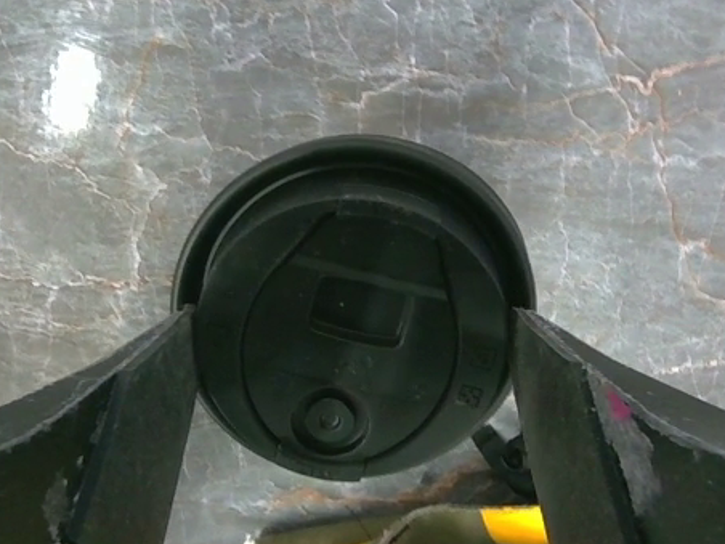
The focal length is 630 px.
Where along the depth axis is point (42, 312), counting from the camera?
25.0 centimetres

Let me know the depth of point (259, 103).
22.7 centimetres

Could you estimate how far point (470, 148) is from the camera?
23.4 centimetres

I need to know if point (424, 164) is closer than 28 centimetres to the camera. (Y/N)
Y

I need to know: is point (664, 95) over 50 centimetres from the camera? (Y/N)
N

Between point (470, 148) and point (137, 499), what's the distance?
17.1 centimetres

